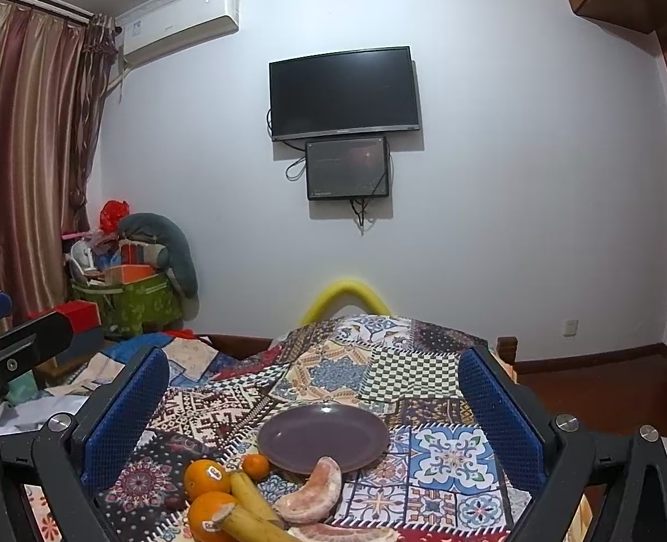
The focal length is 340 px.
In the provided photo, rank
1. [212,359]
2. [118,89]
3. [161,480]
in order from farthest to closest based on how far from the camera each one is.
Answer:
[118,89]
[212,359]
[161,480]

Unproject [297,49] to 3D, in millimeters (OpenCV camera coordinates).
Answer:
(-176, -1174, 1543)

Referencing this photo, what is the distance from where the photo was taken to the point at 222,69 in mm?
1644

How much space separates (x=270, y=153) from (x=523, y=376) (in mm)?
1834

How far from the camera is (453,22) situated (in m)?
1.35

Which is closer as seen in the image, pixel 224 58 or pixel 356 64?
pixel 356 64

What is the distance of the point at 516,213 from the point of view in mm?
1507

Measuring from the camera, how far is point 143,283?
1.61 metres

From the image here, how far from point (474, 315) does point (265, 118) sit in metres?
1.49

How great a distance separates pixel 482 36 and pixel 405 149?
2.564 ft

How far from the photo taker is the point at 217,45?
161.9cm

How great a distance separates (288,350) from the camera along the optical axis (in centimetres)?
88.1

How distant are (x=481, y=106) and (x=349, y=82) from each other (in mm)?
662

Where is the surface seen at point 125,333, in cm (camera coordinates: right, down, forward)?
(-107.4, 33.7, 153.4)

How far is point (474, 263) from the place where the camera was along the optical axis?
1600 mm

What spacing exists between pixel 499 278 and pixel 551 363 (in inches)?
24.45

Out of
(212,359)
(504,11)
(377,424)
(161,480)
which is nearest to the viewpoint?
(161,480)

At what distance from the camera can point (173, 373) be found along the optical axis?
1.04 meters

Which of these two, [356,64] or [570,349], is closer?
[356,64]

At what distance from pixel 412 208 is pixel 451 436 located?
1287 millimetres

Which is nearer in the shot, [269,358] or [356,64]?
[269,358]

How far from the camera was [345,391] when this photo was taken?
2.144 ft

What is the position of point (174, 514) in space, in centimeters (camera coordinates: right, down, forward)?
(-18.0, 29.2, 29.8)
